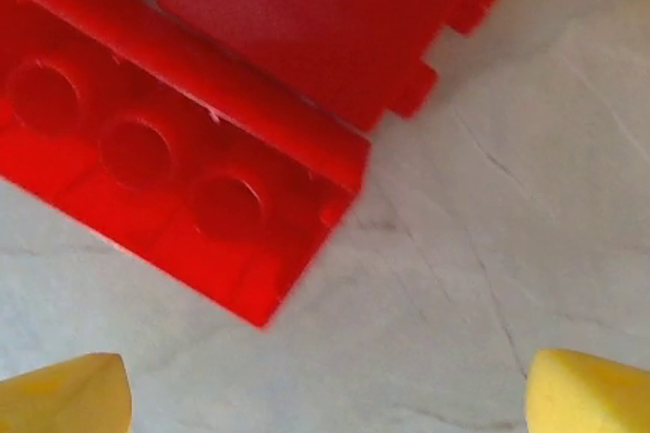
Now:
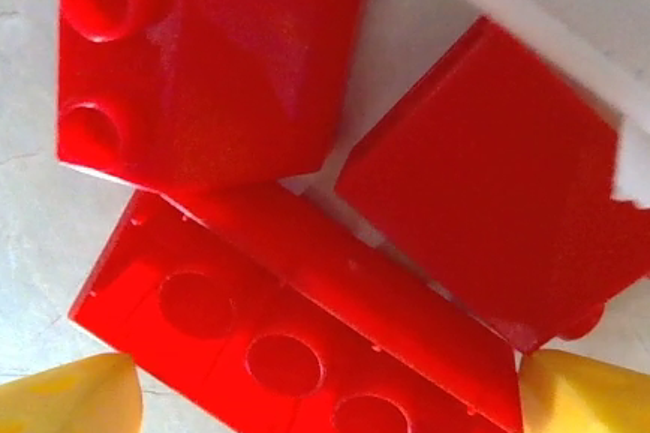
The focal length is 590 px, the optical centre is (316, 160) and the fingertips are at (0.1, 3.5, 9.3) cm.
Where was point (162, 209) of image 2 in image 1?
out of view
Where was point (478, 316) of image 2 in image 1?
[310, 99]
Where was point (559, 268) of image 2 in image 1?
[357, 21]
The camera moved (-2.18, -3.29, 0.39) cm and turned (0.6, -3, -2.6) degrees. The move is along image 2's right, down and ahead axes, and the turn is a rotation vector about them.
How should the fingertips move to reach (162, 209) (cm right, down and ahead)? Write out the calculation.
Same point in image 1: out of view, so can't triangulate
Estimated depth ≈ 8.7 cm
Right of the camera = (x - centre x) · depth / focal length = (162 - 316) · 8.7 / 590 = -2.3 cm
Down from the camera = (y - centre y) · depth / focal length = (209 - 160) · 8.7 / 590 = 0.7 cm
Offset = (right, down, depth) - fingertips = (-2.3, 0.7, 8.7) - (0.1, 3.5, 9.3) = (-2.4, -2.8, -0.6) cm
Between the fingers? no
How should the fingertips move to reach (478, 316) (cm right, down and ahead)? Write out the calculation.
Same point in image 1: (310, 99)
Lens distortion: small
Without the rotation = (310, 99) rotated by (-0.6, 3, 2.6) degrees = (344, 106)
Parallax in y = 106 - 316 = -210 px
Pixels from centre = 106 - 160 = -54 px
Depth = (focal length · move down - pixels from centre · move ahead) / parallax = (590 · (-3.29) - (-54) · 0.39) / (-210) = (-1941.1 - (-21.06)) / (-210) = -1920.04 / (-210) = 9.1 cm
Right of the camera = (x - centre x) · depth / focal length = (478 - 316) · 9.1 / 590 = 2.5 cm
Down from the camera = (y - centre y) · depth / focal length = (316 - 160) · 9.1 / 590 = 2.4 cm
Offset = (right, down, depth) - fingertips = (2.5, 2.4, 9.1) - (0.1, 3.5, 9.3) = (2.4, -1.1, -0.2) cm
Between the fingers? maybe
